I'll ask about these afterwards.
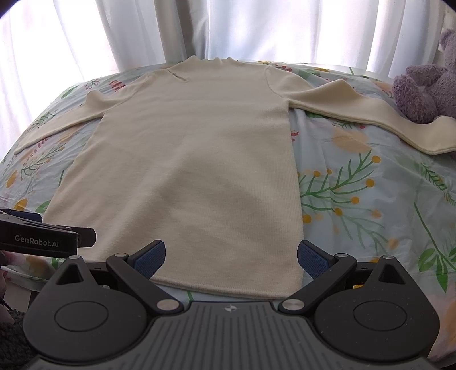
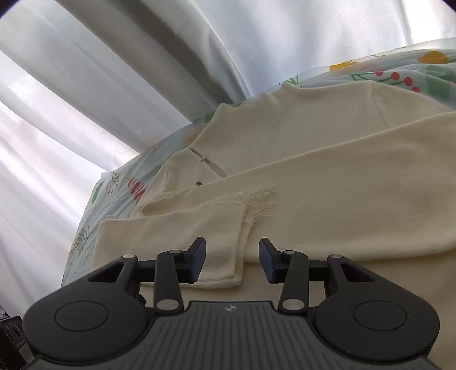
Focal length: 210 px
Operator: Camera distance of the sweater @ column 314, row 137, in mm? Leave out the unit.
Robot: 209
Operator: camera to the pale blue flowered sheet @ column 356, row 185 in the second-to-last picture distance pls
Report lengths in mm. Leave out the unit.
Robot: 245
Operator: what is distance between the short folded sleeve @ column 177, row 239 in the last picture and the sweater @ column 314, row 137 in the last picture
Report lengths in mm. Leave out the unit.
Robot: 181
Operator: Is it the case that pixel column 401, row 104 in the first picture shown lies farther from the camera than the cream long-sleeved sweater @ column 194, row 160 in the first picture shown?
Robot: Yep
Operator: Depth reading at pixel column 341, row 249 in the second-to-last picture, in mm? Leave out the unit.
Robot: 204
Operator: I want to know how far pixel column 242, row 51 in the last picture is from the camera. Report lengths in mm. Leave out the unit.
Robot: 295
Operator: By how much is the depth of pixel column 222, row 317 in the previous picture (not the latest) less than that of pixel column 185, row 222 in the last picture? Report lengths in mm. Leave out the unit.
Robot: 176
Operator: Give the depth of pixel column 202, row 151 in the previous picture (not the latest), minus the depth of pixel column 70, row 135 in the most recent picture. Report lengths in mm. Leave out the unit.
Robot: -171
